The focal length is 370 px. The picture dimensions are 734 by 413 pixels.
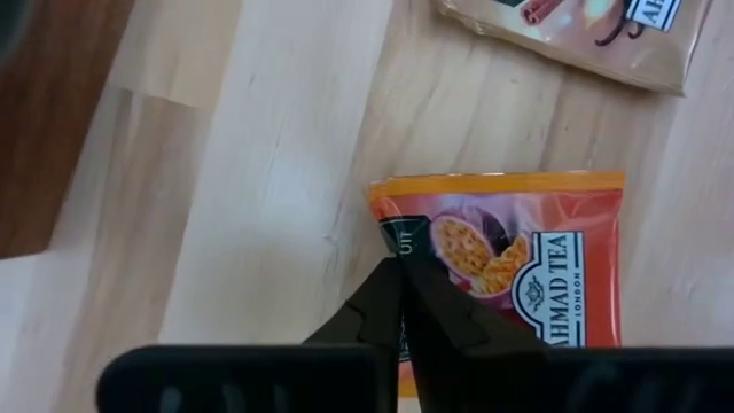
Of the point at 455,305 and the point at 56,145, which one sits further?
the point at 56,145

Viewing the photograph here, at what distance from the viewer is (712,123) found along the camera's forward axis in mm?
94

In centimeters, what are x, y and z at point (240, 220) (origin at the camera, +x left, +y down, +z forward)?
(3.5, 0.3, 10.0)

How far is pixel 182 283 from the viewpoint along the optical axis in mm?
102

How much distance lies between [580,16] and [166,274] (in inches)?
5.02

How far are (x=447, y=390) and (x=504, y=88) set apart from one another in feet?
0.238

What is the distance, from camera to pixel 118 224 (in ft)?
0.332

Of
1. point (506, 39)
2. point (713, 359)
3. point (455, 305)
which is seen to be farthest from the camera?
point (506, 39)

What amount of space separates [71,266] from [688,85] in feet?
0.560

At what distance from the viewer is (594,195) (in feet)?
0.296

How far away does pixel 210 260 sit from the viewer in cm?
10.1

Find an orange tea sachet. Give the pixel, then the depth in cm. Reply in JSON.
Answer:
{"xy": [517, 270], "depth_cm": 9.2}

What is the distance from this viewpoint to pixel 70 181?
10.2cm

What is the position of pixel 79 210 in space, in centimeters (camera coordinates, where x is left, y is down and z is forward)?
(8.0, 0.0, 10.1)

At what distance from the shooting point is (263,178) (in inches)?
3.89

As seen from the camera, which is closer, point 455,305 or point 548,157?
point 455,305

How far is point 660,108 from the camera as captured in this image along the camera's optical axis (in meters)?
0.094

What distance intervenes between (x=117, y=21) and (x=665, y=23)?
0.457ft
